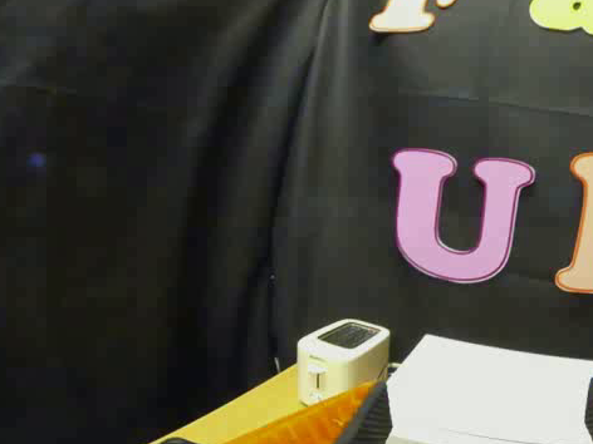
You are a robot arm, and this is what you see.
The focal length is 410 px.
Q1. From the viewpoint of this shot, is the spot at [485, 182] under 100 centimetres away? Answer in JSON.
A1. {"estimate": true}

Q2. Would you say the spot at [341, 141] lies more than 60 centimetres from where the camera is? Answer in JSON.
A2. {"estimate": true}

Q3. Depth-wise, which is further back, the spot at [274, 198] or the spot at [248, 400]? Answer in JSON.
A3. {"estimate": "spot at [274, 198]"}

